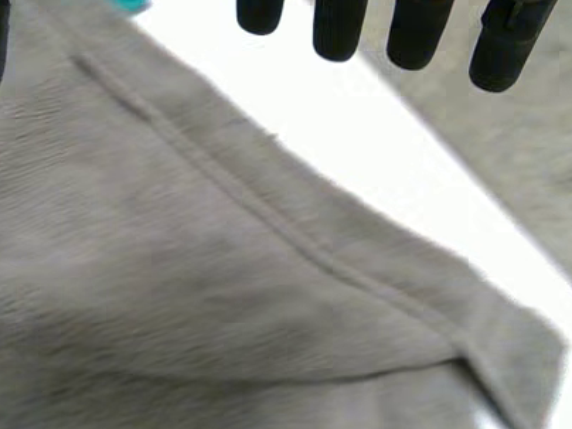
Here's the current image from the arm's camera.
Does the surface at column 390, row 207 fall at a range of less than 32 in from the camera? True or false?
true
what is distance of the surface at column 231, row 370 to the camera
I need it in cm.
Around 24.3 cm.
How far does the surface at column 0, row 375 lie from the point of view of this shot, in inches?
Approximately 7.1 in.
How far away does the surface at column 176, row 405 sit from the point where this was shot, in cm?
Maybe 21.4 cm.
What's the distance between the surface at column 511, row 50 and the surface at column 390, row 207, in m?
My estimate is 0.339 m.
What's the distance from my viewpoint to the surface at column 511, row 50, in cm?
I'd say 13.3 cm.
